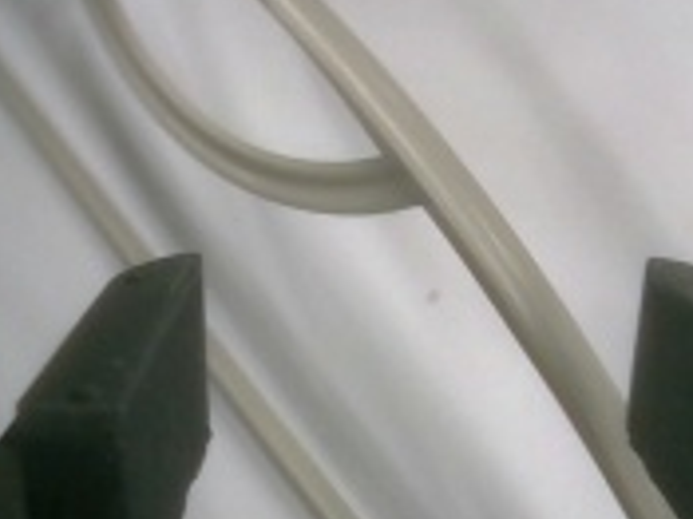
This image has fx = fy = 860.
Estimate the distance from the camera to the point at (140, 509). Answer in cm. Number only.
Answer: 7.4
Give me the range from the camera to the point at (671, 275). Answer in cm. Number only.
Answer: 9.6
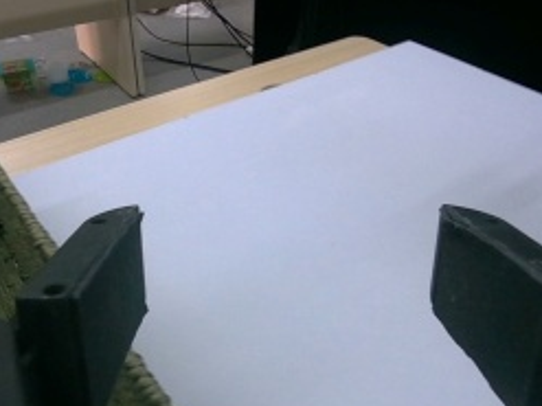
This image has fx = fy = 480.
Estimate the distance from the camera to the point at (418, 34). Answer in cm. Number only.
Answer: 129.4
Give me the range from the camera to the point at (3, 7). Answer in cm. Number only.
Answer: 142.2
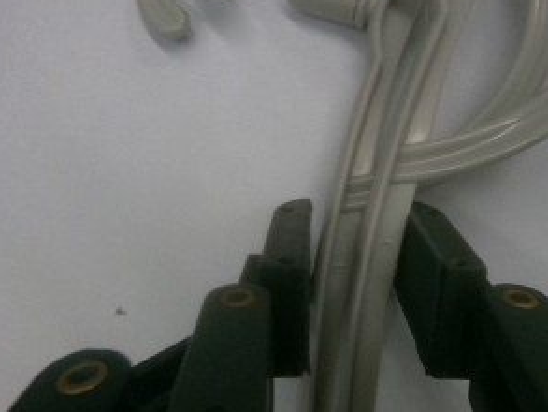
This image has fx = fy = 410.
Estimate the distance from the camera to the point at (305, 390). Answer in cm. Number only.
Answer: 8.5
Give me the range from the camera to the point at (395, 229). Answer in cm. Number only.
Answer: 7.8
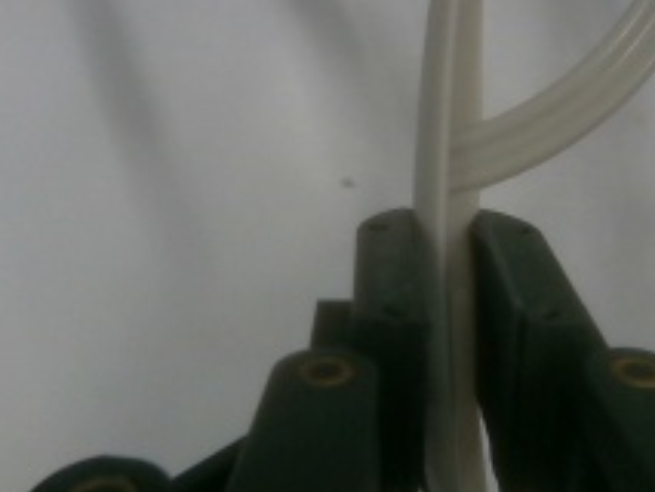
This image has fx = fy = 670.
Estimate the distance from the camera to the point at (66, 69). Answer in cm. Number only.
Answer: 18.4
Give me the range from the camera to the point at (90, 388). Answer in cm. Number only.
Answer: 17.2
